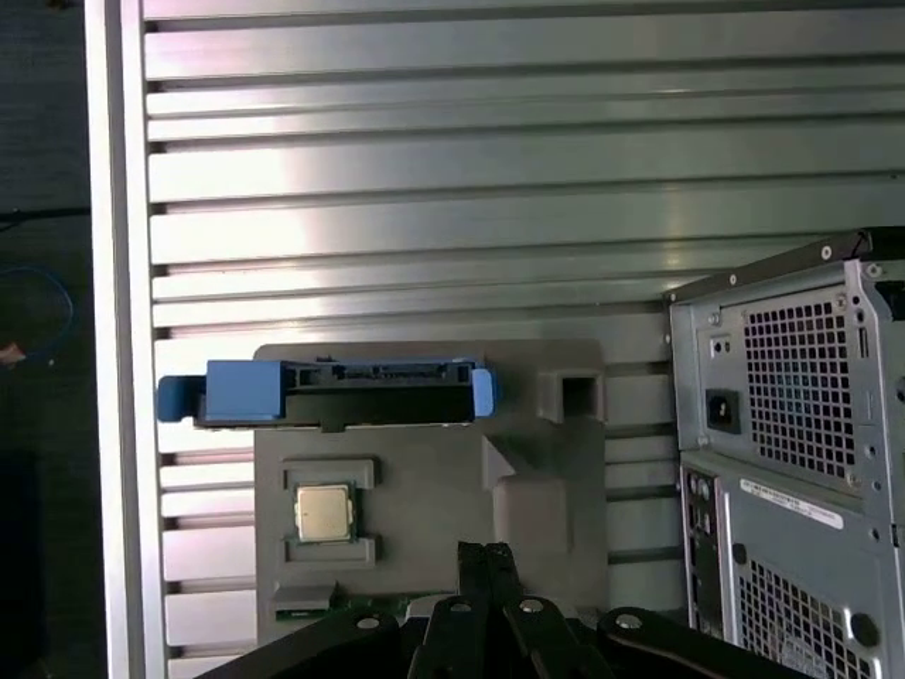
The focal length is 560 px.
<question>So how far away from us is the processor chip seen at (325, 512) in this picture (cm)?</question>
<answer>Estimated at 32.9 centimetres.</answer>
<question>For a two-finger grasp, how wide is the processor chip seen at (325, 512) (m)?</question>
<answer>About 0.034 metres.</answer>
